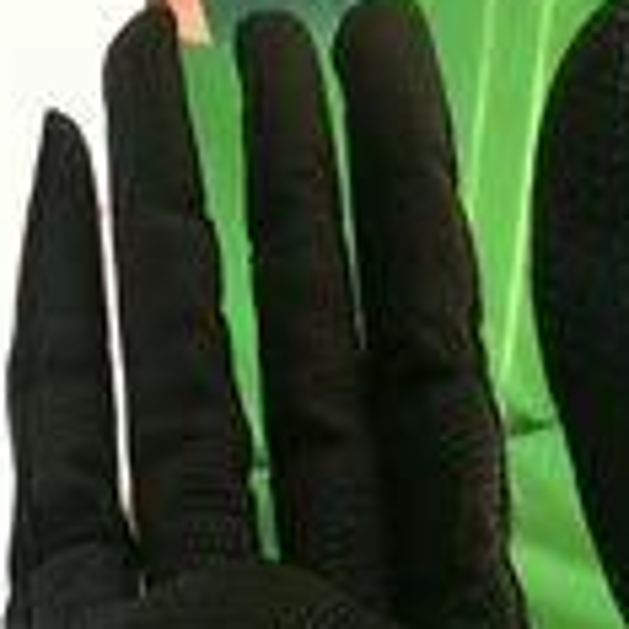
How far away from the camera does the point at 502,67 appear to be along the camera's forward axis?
1308 millimetres

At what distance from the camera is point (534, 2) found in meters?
1.288

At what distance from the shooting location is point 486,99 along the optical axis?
1315 mm

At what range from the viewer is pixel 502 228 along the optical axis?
4.381 feet

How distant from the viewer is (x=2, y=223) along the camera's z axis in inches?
11.03

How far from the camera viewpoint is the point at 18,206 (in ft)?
0.963

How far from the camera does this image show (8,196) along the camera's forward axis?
0.284 metres

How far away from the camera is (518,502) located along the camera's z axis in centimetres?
142.2

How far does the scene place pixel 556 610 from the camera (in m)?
1.436
